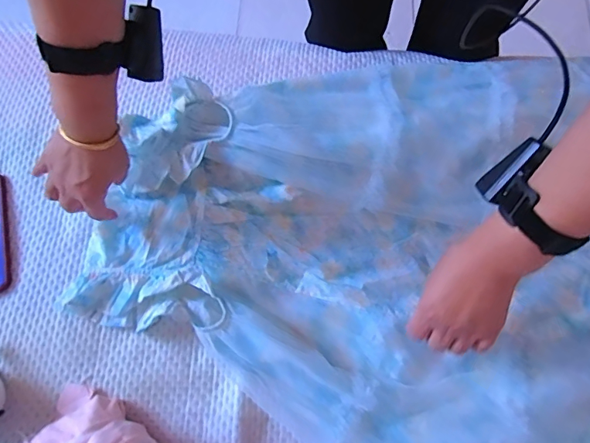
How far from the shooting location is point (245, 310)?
20.73 inches

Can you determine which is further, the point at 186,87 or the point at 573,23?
the point at 573,23

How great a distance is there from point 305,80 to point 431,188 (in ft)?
0.780

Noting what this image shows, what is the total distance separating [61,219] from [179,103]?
23.0 cm

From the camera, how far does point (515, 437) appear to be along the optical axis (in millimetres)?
481

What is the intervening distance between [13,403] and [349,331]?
1.367ft

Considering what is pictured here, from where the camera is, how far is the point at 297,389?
0.522 meters

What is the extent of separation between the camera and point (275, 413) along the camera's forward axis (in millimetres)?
527

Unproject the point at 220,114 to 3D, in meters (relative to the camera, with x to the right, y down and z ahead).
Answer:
(-0.104, -0.151, 0.605)

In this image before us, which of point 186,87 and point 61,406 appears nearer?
point 61,406

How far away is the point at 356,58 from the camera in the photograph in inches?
26.26

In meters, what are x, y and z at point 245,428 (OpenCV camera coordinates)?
(-0.059, 0.243, 0.522)

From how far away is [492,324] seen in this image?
443 mm

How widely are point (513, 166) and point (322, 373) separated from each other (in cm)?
30.2

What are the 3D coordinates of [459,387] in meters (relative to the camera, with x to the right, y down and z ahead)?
(0.192, 0.194, 0.523)

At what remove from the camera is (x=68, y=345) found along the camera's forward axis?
1.801 feet

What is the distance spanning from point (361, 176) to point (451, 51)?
303 millimetres

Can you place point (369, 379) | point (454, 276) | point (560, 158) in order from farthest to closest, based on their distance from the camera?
point (369, 379) → point (454, 276) → point (560, 158)

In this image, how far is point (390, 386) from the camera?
531 mm

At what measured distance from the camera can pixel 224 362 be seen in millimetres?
544

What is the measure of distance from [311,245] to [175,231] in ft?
0.578

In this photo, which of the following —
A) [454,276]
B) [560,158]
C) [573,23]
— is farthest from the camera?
[573,23]
